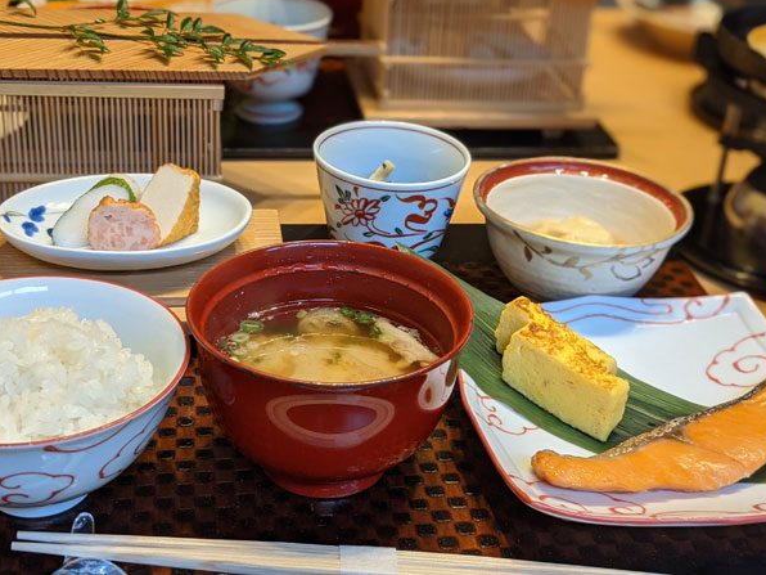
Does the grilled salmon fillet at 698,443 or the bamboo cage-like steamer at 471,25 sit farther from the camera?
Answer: The farther one is the bamboo cage-like steamer.
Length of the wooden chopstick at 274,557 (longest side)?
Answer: About 22 cm, I think.
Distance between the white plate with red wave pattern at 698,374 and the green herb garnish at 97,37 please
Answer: Looks like 32 cm.
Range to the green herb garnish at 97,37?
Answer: It's roughly 68 cm from the lens.
